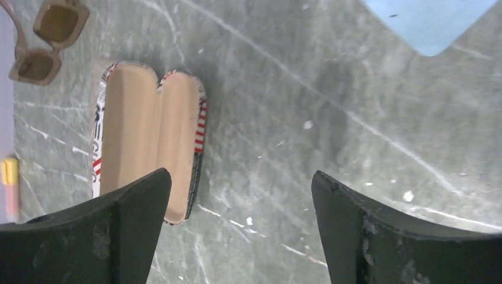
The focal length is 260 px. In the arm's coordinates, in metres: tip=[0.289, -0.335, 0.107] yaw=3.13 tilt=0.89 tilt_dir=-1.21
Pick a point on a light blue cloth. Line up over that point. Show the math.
Light blue cloth: at (429, 22)
Going straight down, the gripper lands at: (285, 156)
Offset right in the picture ≈ 0.104 m
Offset up in the picture ≈ 0.101 m
Picture right, in the arm's axes = (cos(yaw), sin(yaw)) = (cos(3.13), sin(3.13)) = (-1.000, 0.012)
Picture up, in the arm's axes = (-sin(yaw), cos(yaw)) = (-0.012, -1.000)
Move = offset right · picture right + offset up · picture up = 0.104 · (-1.000, 0.012) + 0.101 · (-0.012, -1.000) = (-0.105, -0.100) m
New position = tip + move = (0.289, -0.335) + (-0.105, -0.100) = (0.184, -0.435) m
Distance to move = √((-0.105)² + (-0.100)²) = 0.145 m
Lined up to begin with (within 0.02 m)? 0.145 ≥ 0.02, so no
